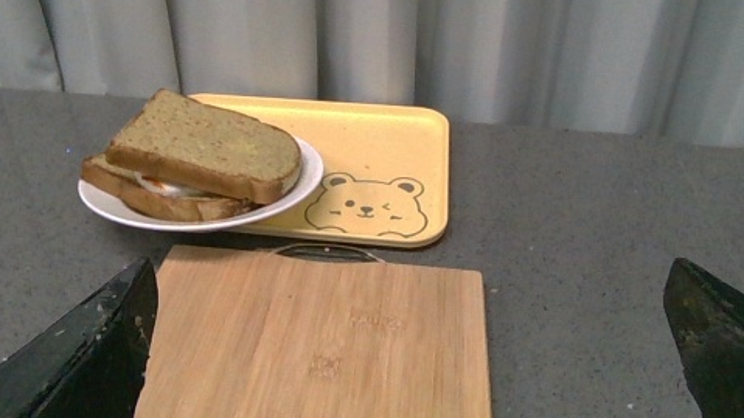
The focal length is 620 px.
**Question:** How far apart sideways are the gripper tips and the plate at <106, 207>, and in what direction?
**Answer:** left by 7.7 in

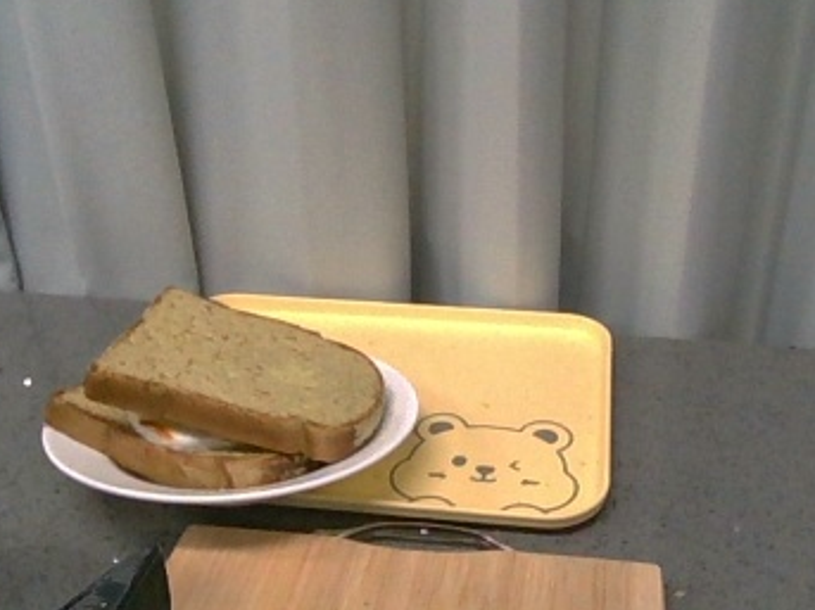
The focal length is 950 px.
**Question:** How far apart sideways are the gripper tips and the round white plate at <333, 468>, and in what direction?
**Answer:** left by 2.8 in

